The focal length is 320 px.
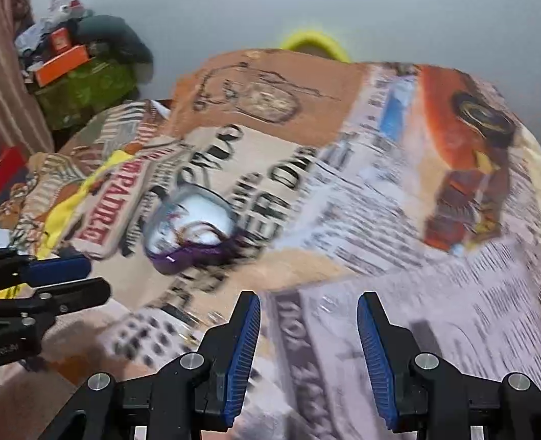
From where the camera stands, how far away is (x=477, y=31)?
907 mm

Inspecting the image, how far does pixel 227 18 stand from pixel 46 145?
1.240m

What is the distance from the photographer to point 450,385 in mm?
60

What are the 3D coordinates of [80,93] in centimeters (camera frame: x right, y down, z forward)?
(-95.2, -61.5, 126.8)

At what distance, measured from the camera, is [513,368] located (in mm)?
197

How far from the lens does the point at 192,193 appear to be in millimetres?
357

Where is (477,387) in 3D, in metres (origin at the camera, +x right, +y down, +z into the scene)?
(0.053, 0.044, 0.061)

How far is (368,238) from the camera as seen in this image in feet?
0.978

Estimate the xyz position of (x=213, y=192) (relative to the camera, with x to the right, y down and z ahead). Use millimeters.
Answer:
(-61, -29, 334)

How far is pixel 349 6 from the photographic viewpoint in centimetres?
105.1

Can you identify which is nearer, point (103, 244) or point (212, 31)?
point (103, 244)

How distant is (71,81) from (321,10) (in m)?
1.190

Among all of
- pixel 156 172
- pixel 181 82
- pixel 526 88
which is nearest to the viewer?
pixel 156 172

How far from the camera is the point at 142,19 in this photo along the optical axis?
132.8cm

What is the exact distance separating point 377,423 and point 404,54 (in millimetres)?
1359

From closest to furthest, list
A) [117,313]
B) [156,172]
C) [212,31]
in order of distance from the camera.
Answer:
[117,313], [156,172], [212,31]

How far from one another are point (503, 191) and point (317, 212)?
1.023 feet

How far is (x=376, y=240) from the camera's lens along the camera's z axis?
0.979 ft

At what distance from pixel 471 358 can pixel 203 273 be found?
0.860ft

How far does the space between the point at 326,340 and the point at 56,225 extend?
539 millimetres

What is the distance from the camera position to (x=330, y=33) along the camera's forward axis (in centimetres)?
116.4

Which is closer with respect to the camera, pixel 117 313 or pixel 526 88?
pixel 117 313
